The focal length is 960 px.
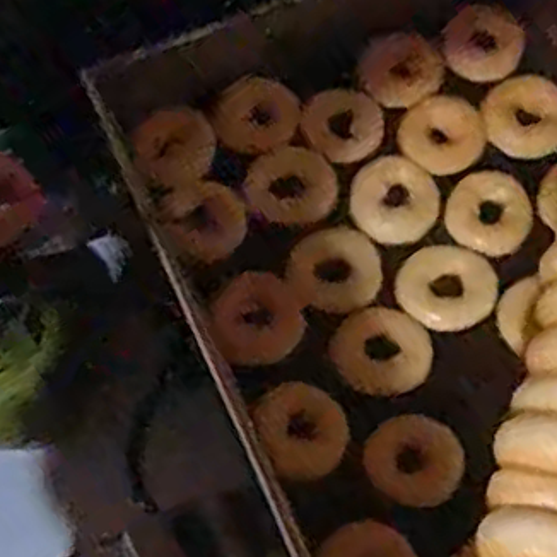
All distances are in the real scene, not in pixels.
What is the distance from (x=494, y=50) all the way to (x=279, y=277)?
0.362 meters

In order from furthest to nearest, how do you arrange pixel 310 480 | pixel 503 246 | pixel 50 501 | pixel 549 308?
pixel 50 501 → pixel 503 246 → pixel 310 480 → pixel 549 308

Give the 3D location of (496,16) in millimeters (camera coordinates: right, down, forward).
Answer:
(234, -281, 1078)

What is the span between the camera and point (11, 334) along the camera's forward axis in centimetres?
141.8

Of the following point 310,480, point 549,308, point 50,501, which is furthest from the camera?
point 50,501

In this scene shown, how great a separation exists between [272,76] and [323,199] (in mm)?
163

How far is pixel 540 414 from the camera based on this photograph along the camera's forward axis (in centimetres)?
64.9

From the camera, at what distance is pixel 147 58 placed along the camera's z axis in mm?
1022

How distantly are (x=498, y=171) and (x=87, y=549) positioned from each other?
987mm

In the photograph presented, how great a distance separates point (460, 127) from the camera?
3.370 ft

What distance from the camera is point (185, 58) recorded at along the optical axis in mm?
1036

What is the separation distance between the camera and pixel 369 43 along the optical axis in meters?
1.081

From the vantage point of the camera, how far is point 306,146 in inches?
40.39

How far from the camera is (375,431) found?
0.878 metres

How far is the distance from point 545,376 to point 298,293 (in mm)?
339

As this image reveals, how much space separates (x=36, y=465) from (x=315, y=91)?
33.51 inches

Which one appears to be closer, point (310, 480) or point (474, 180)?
point (310, 480)

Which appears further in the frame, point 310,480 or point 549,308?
point 310,480

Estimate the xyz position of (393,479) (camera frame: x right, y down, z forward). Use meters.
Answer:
(0.104, 0.181, 0.861)

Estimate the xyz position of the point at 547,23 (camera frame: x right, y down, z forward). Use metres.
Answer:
(0.288, -0.273, 1.074)

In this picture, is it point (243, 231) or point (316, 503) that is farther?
point (243, 231)

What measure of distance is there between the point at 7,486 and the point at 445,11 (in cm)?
103.2

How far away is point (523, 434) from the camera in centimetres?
64.4
